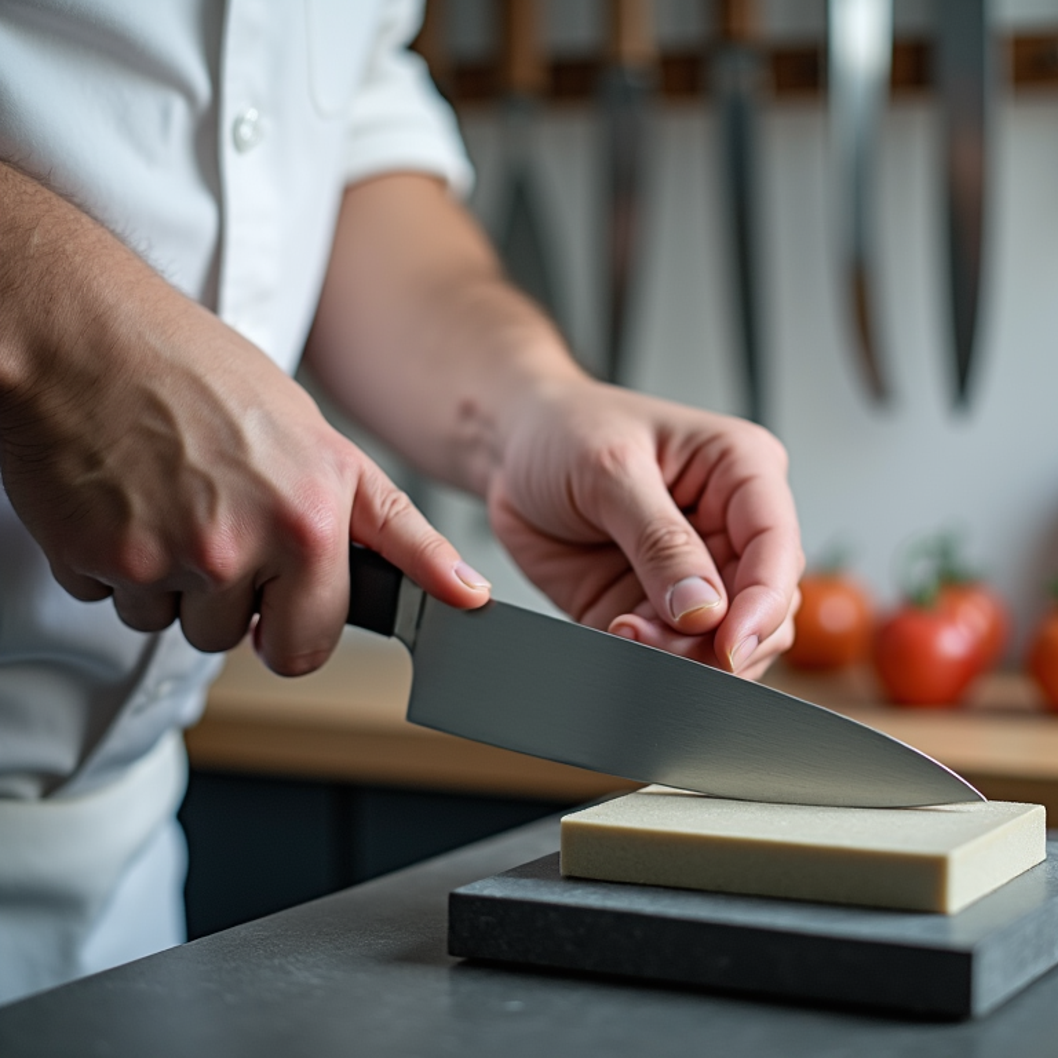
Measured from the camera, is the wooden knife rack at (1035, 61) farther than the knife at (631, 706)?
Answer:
yep
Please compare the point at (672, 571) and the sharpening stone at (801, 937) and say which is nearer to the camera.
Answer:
the sharpening stone at (801, 937)
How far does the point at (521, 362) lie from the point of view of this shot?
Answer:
about 84.4 cm
